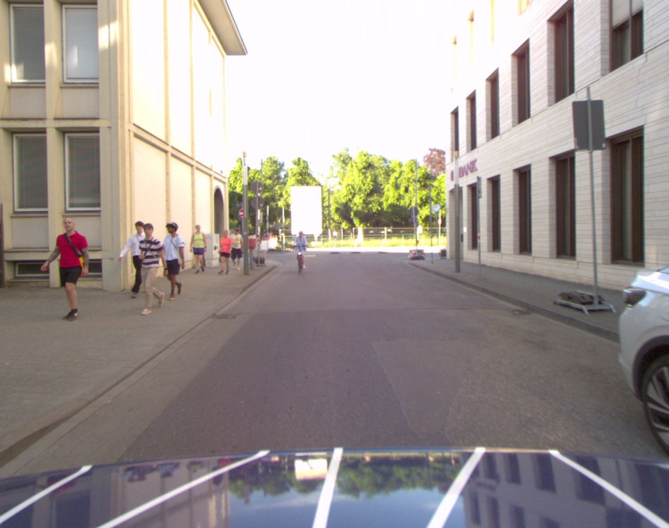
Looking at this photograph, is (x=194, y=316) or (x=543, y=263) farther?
(x=543, y=263)

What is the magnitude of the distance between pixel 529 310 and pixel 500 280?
4.81 metres

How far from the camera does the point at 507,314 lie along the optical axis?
29.0 ft

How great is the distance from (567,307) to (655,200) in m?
2.90

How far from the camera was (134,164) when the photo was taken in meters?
11.3

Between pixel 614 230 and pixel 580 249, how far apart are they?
1106 millimetres

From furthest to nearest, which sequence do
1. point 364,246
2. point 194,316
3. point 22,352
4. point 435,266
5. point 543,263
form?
point 364,246
point 435,266
point 543,263
point 194,316
point 22,352

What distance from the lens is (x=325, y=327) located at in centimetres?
767

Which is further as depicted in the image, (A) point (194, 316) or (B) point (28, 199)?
(B) point (28, 199)

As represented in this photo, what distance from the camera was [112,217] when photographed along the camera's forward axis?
34.4 feet

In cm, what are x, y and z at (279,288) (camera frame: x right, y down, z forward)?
(-164, 73, 1298)

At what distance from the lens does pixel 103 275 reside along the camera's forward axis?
10.6 metres

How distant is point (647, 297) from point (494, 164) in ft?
46.2

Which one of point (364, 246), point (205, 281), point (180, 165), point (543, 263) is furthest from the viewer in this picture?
point (364, 246)

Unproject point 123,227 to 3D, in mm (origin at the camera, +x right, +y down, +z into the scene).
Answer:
(-5303, -949, 10615)

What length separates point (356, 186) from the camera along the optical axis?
154 feet

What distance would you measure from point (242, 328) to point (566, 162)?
10.3 m

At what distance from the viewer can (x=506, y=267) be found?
15486mm

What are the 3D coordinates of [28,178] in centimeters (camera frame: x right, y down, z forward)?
(-962, -273, 1321)

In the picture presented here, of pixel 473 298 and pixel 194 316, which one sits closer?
pixel 194 316

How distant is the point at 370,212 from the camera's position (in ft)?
163

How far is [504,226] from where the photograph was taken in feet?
50.6

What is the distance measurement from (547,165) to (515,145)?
2291 millimetres
